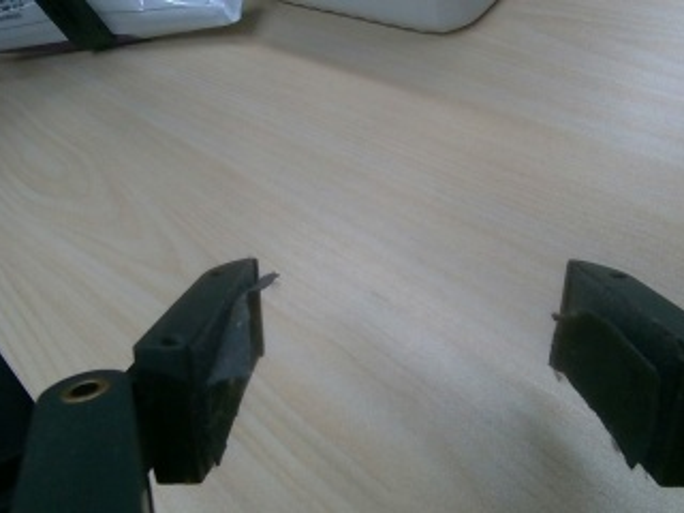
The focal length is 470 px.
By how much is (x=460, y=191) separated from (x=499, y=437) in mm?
87

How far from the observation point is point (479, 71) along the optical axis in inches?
8.03

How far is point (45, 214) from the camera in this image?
8.58 inches

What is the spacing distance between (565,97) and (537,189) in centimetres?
5.0

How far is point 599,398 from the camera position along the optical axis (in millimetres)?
82

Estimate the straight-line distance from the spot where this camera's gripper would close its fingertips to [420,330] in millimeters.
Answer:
37

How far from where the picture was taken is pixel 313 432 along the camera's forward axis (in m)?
0.135

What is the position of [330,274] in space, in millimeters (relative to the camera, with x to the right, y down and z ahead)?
(-4, 6, 163)

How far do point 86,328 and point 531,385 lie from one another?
0.511 ft

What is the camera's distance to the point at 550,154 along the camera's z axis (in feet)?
0.555

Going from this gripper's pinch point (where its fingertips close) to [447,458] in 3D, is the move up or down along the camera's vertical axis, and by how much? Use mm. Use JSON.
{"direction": "down", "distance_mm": 45}

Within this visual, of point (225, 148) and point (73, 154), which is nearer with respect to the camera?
point (225, 148)

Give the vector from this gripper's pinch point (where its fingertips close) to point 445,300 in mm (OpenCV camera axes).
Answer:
(19, 5, 36)

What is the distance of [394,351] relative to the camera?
0.467ft

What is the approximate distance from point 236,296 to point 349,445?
6.8cm

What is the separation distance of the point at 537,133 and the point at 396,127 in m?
0.057

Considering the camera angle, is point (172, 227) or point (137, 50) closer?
point (172, 227)

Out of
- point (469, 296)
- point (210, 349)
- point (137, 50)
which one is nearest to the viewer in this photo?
point (210, 349)

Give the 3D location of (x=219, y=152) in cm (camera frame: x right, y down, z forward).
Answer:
(-5.6, -4.7, 21.5)

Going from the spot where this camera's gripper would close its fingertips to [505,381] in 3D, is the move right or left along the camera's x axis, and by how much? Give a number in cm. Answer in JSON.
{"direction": "right", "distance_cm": 3.2}

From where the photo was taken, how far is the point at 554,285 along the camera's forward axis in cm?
14.1

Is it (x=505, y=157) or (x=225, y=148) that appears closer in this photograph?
(x=505, y=157)

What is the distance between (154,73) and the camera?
0.878 feet

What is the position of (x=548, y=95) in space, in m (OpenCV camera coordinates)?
(0.085, -0.066, 0.186)

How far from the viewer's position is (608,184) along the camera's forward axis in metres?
0.156

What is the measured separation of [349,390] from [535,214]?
0.086 metres

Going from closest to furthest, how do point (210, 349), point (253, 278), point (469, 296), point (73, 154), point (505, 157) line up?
point (210, 349) → point (253, 278) → point (469, 296) → point (505, 157) → point (73, 154)
